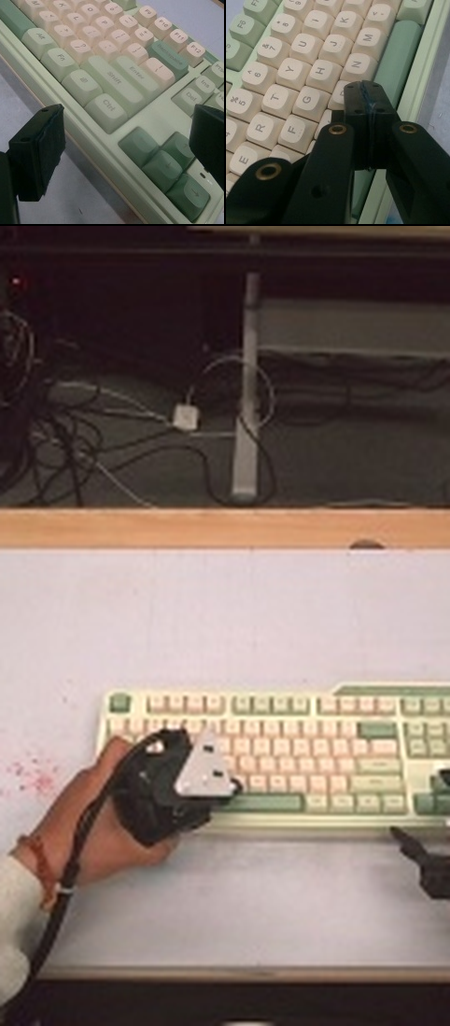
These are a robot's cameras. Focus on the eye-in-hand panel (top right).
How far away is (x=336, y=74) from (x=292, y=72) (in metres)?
0.026

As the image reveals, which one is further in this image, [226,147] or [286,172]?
[226,147]

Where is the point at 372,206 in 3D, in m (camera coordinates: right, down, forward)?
(0.016, 0.045, 0.095)

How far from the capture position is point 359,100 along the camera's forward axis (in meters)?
0.091

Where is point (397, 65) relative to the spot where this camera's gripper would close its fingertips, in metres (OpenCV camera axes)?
(0.021, -0.021, 0.003)

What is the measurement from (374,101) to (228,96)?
94 mm

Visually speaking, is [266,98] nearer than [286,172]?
No

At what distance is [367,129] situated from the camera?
8.4cm

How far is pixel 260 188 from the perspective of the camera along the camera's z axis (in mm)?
57

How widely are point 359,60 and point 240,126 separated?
0.252 feet

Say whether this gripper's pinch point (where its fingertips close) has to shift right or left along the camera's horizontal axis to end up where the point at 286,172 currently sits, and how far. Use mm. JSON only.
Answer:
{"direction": "left", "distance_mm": 28}

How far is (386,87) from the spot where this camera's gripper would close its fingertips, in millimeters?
17

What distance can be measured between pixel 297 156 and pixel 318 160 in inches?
1.85

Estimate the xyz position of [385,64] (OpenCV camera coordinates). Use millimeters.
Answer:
(27, -26, 112)

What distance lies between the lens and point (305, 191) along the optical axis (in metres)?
0.052

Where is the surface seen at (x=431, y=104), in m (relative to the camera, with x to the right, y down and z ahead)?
(0.059, -0.004, 0.124)

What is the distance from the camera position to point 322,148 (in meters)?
0.068

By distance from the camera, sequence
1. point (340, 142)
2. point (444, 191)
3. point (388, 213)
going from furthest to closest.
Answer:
point (388, 213)
point (340, 142)
point (444, 191)

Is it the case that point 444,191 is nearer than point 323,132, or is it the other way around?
point 444,191

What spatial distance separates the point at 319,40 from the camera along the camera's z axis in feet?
0.421

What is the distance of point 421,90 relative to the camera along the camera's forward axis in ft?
0.361

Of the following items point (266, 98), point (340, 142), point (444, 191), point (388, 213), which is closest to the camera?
point (444, 191)

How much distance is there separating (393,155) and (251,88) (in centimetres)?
9.1

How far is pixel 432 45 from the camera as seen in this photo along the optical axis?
4.61 inches

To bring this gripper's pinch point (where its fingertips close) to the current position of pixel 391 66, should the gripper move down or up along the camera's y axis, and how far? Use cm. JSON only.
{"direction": "up", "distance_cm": 2.1}

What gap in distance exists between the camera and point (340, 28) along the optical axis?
12.5 centimetres

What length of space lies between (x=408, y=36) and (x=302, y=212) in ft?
0.349
